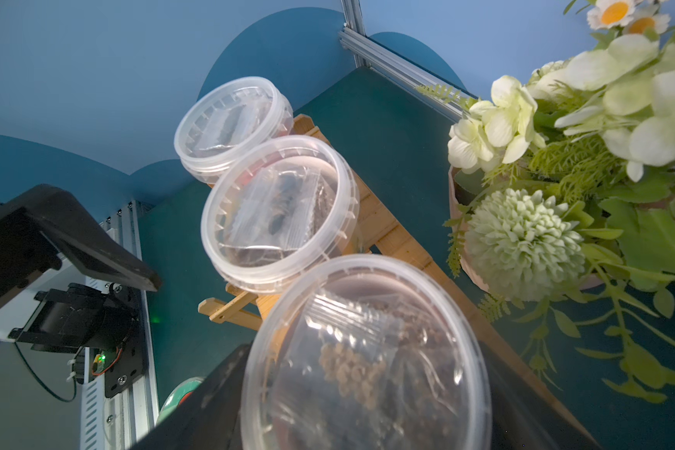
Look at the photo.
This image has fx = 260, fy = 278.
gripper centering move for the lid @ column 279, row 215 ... left 34 mm, up 37 mm
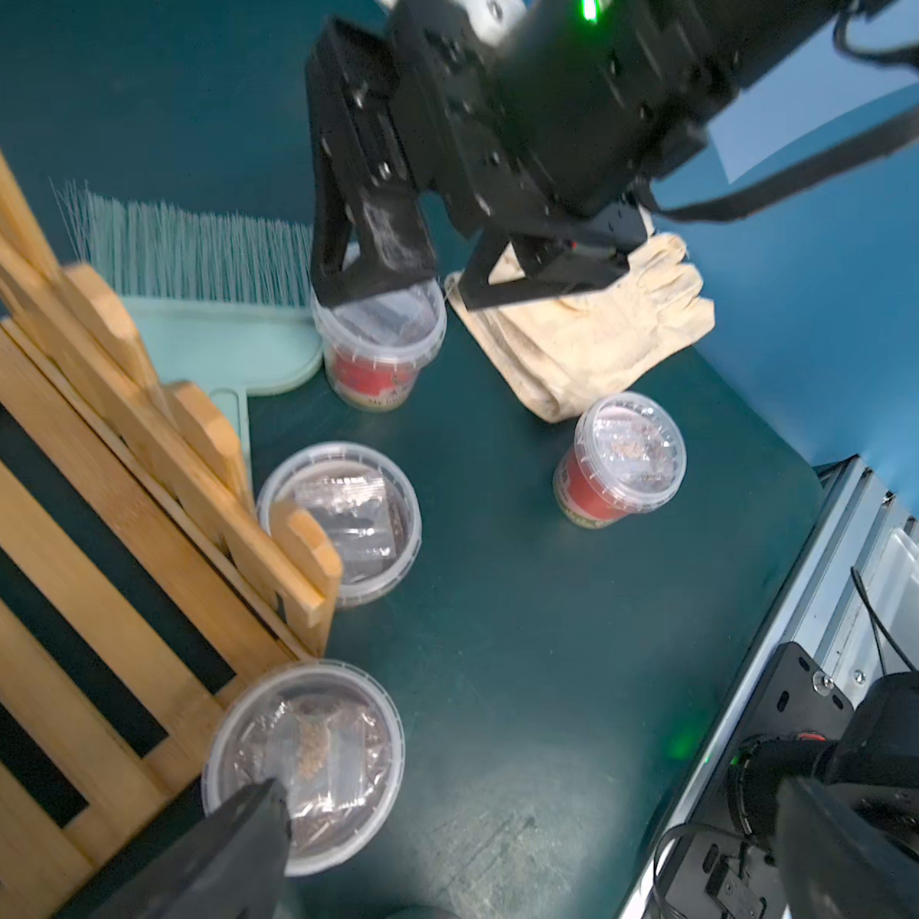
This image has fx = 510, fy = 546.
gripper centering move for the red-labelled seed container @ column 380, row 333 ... left 75 mm, up 40 mm
